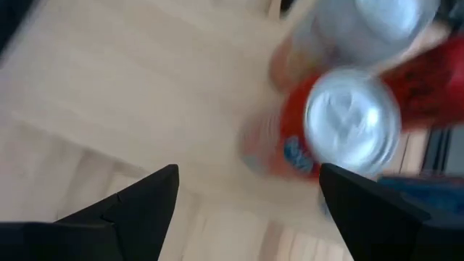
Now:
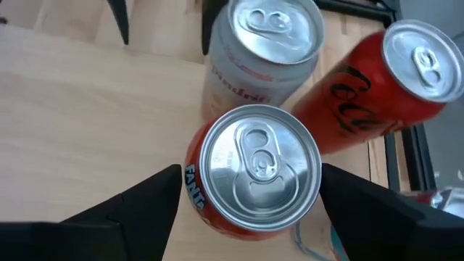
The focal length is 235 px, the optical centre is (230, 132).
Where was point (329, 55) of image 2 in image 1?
hidden
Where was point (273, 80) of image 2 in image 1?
[367, 48]
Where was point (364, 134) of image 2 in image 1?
[418, 120]
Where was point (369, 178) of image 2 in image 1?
[398, 166]
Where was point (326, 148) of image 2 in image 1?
hidden
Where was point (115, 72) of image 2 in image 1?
[202, 12]
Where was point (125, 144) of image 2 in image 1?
[199, 78]
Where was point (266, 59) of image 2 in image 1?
[370, 29]
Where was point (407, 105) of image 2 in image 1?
out of view
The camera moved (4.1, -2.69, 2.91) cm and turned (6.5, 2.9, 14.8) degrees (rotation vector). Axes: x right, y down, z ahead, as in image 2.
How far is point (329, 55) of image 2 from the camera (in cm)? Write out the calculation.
Match in image 1: hidden, so can't triangulate
Depth by eye ~ 46.0 cm
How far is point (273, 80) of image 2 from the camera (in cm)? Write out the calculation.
Match in image 1: (367, 48)
Lens distortion: small
With the camera's turn undone = (367, 48) rotated by (-6.5, -2.9, -14.8) degrees = (326, 50)
Parallax in x = 326 - 273 = 53 px
Pixels from centre = 326 - 230 = 96 px
Depth = (focal length * move right - pixels from centre * move ahead) / parallax = (235 * 4.1 - 96 * 2.91) / 53 = (963.5 - 279.36) / 53 = 684.14 / 53 = 12.9 cm
